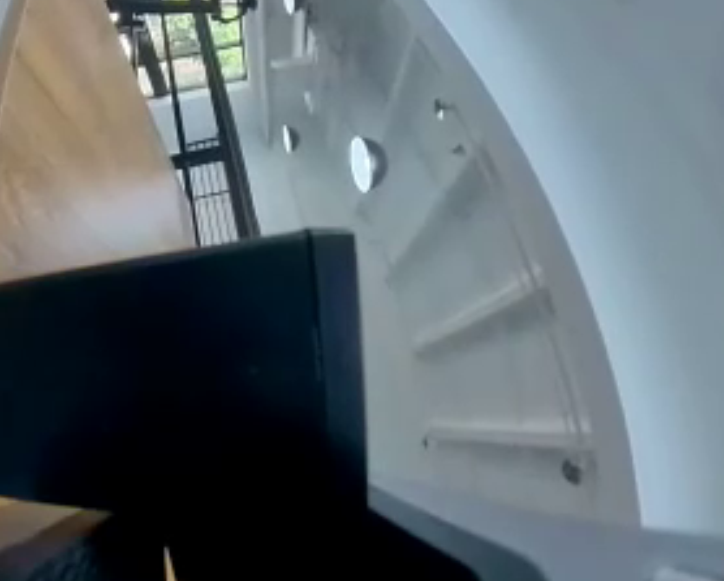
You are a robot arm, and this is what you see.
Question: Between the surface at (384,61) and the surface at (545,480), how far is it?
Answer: 5.24m

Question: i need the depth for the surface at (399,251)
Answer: 6.23m

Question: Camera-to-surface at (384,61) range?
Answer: 4.86m

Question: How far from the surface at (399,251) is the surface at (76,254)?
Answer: 6.00m

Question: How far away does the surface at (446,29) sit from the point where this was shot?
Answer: 1.88m

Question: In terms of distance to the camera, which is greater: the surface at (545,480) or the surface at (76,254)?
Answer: the surface at (545,480)

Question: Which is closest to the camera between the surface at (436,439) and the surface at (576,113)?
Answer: the surface at (576,113)

